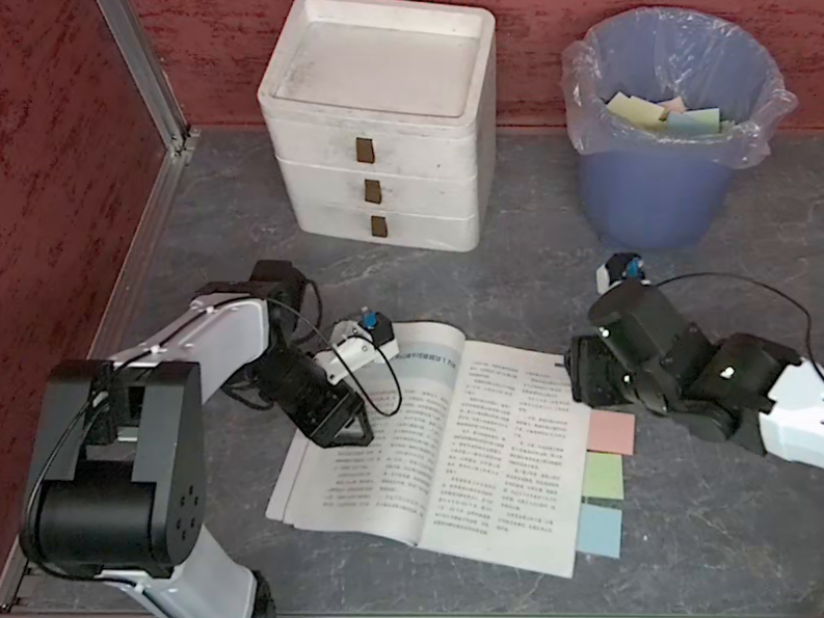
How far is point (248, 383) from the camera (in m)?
0.74
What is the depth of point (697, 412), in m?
0.58
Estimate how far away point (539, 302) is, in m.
1.03
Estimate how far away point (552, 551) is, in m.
0.82
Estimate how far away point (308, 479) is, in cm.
85.6
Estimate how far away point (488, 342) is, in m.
0.99
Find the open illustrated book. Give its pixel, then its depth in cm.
(477, 452), 88.5 cm
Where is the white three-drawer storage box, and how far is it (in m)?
(384, 132), 0.911 m
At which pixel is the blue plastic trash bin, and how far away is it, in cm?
(663, 140), 84.6 cm
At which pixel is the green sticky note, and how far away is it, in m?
(603, 478), 0.878 m
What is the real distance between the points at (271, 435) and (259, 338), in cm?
30.1
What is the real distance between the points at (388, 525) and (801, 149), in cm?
85.1
